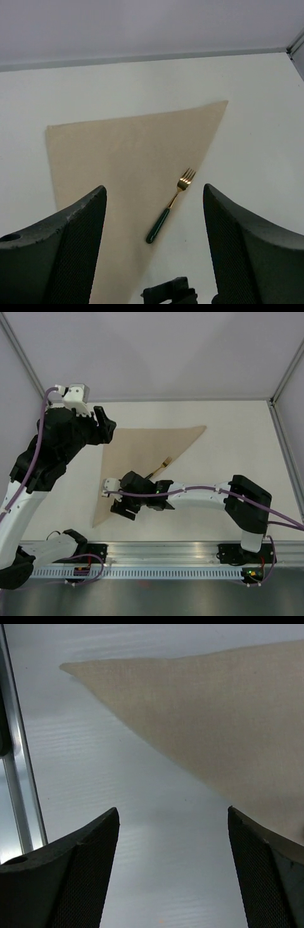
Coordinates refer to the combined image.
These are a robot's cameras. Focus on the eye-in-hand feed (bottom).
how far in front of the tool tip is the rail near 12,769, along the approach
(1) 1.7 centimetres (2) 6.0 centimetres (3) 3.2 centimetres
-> (2) 6.0 centimetres
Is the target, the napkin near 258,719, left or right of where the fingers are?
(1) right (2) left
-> (1) right
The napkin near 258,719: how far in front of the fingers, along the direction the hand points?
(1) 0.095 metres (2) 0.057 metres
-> (1) 0.095 metres
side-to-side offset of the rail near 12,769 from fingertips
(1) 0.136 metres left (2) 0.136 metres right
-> (1) 0.136 metres left
